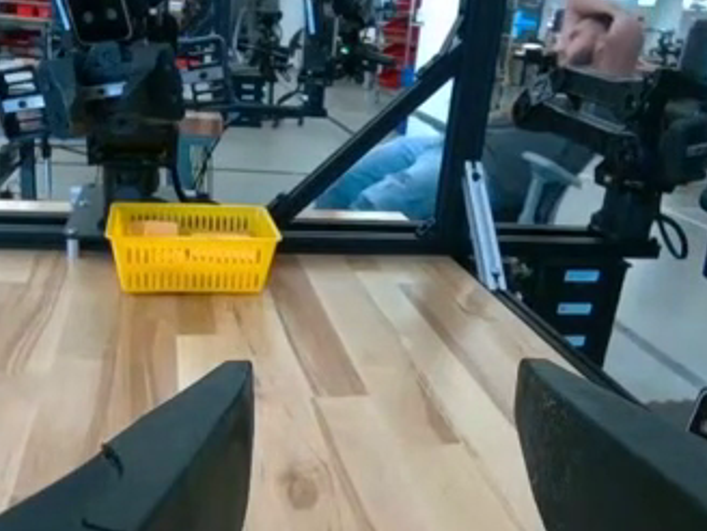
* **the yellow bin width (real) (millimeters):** 141
